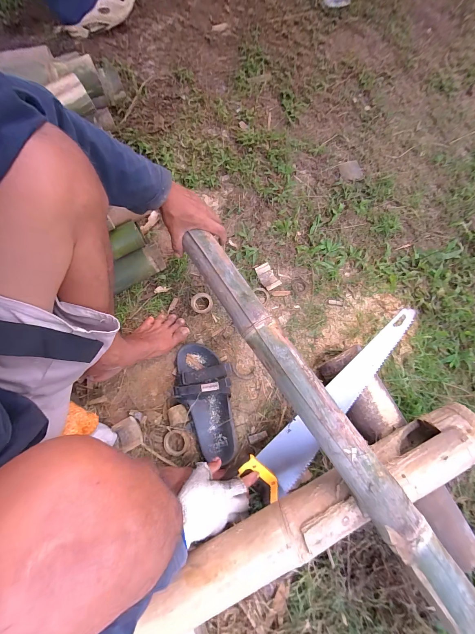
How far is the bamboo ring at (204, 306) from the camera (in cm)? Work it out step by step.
Edges: (190, 303), (213, 303)
Physical size ≈ 5.9 cm
Size in the image = 213 − 190 = 23 px
Focal length ≈ 270 px
Depth = focal length × physical size ÷ size in the image = 270 × 5.9 ÷ 23 = 69.3 cm
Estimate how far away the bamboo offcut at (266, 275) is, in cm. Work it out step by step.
Edges: (259, 265), (275, 289)
Physical size ≈ 7.6 cm
Size in the image = √((275 − 259)² + (289 − 265)²) = 29 px
Depth = focal length × physical size ÷ size in the image = 270 × 7.6 ÷ 29 = 70.8 cm
